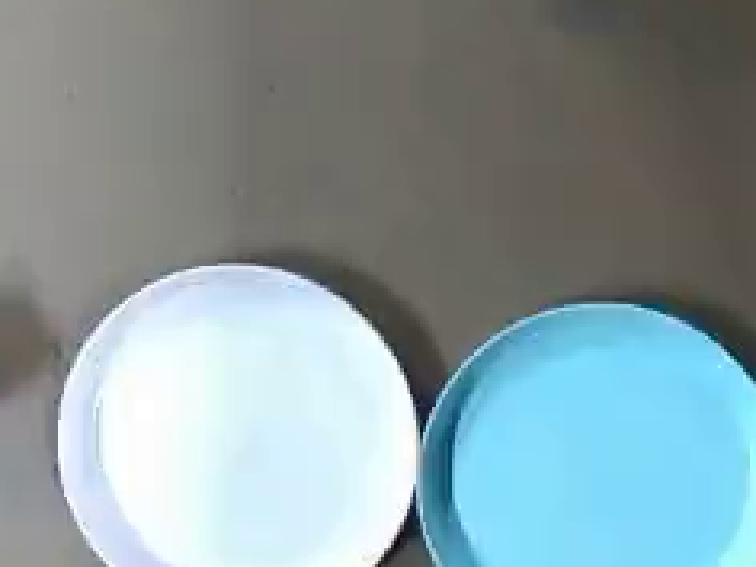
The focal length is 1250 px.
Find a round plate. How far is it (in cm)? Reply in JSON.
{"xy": [238, 430], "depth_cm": 64.0}
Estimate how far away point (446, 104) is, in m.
0.625
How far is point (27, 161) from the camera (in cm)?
63.6
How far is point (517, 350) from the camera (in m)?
0.627
